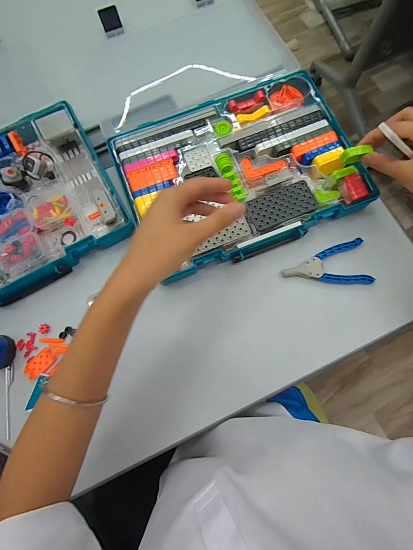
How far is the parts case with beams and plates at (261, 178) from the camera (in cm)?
41.4
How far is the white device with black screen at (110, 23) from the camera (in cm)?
50.5
